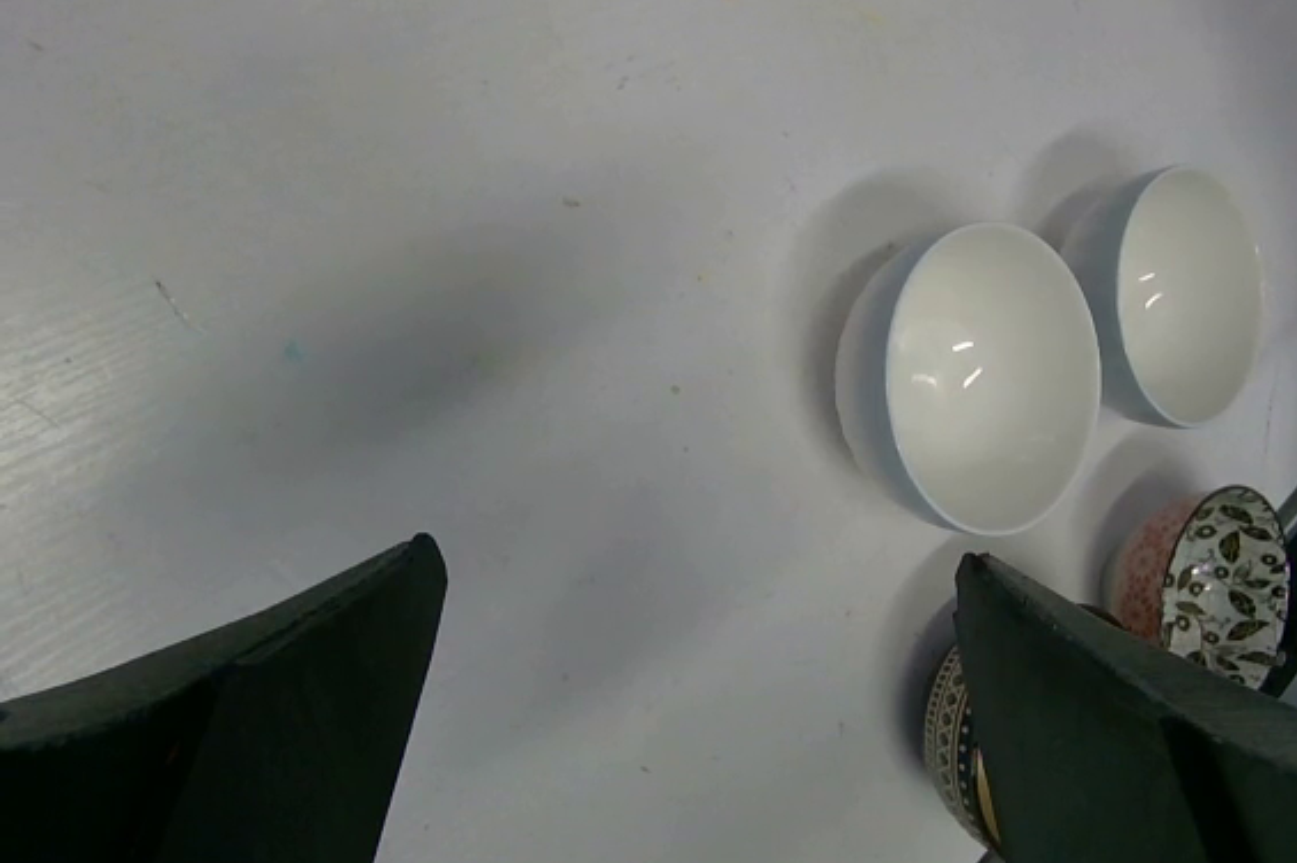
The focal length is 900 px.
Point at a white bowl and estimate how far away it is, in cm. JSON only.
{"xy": [967, 354], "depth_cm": 38.8}
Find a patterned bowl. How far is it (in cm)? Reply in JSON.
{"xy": [1197, 581], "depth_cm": 49.5}
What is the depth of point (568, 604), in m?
0.315
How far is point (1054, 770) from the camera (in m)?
0.103
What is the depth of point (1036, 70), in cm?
43.1
